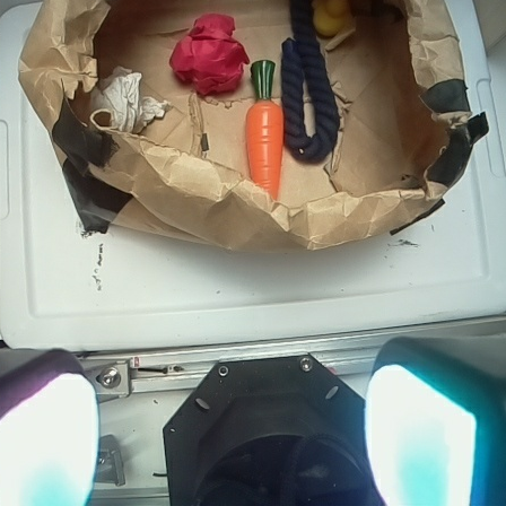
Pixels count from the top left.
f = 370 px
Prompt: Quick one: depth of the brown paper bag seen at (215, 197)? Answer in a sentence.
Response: The brown paper bag seen at (215, 197) lies at roughly 178 mm from the camera.

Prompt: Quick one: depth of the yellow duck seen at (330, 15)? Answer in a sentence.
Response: The yellow duck seen at (330, 15) lies at roughly 285 mm from the camera.

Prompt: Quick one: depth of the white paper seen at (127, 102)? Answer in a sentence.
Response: The white paper seen at (127, 102) lies at roughly 257 mm from the camera.

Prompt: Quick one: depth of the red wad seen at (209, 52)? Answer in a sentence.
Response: The red wad seen at (209, 52) lies at roughly 258 mm from the camera.

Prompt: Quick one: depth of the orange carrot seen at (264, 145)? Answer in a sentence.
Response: The orange carrot seen at (264, 145) lies at roughly 275 mm from the camera.

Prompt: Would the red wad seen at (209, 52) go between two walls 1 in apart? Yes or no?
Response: No

